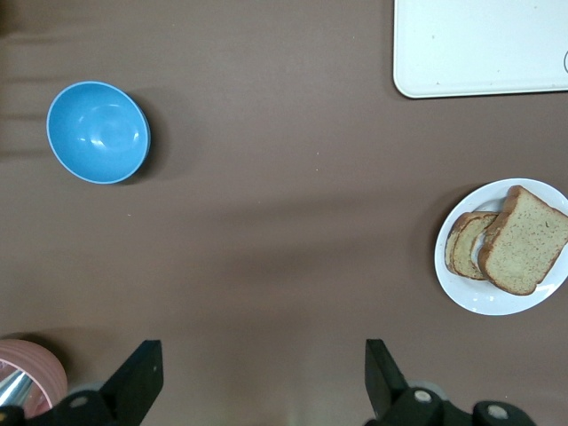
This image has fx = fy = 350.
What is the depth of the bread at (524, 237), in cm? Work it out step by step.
True size ≈ 13.9 cm
Edge pixels: (495, 284), (546, 203)
Apparent size = √((546 − 495)² + (284 − 203)²) = 96 px
Depth = focal length × true size ÷ apparent size = 350 × 13.9 ÷ 96 = 50.7 cm
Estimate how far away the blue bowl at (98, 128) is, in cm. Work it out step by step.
True size ≈ 13.2 cm
Edge pixels: (64, 166), (131, 99)
Apparent size = √((131 − 64)² + (166 − 99)²) = 95 px
Depth = focal length × true size ÷ apparent size = 350 × 13.2 ÷ 95 = 48.6 cm
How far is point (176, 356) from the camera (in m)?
0.60
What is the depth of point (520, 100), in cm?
50.3
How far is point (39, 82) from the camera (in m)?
0.49
